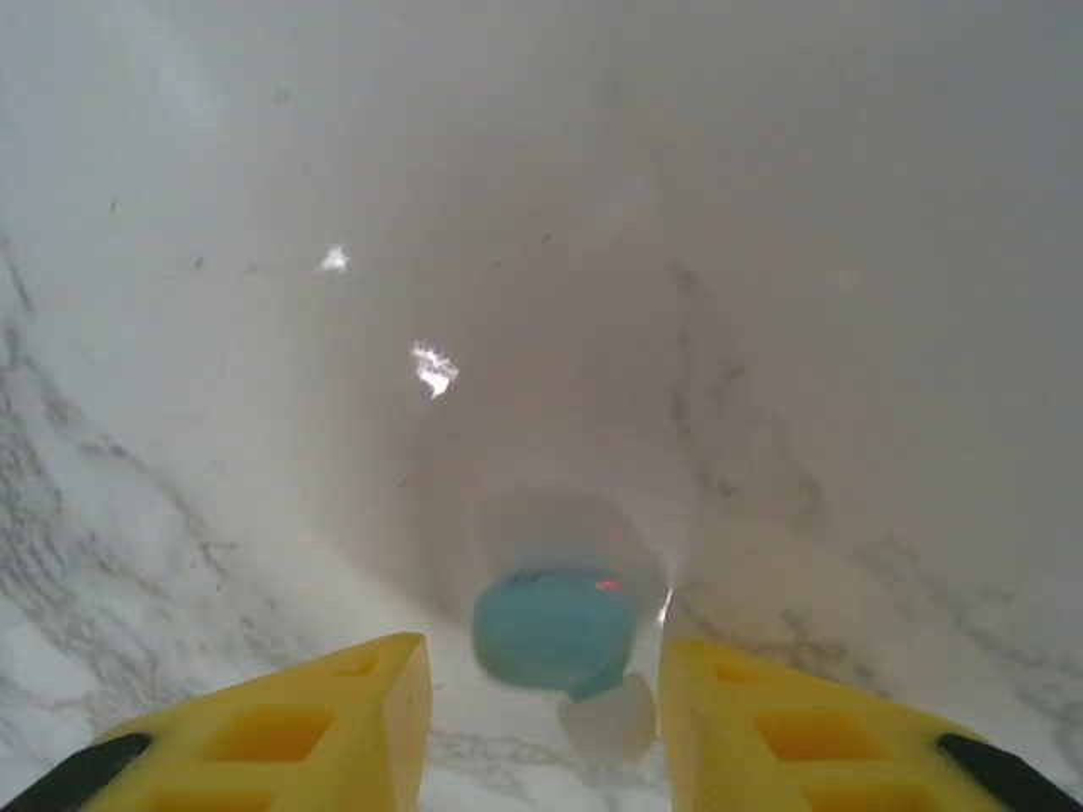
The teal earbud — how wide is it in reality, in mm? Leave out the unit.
22

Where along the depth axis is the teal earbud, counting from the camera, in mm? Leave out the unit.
90

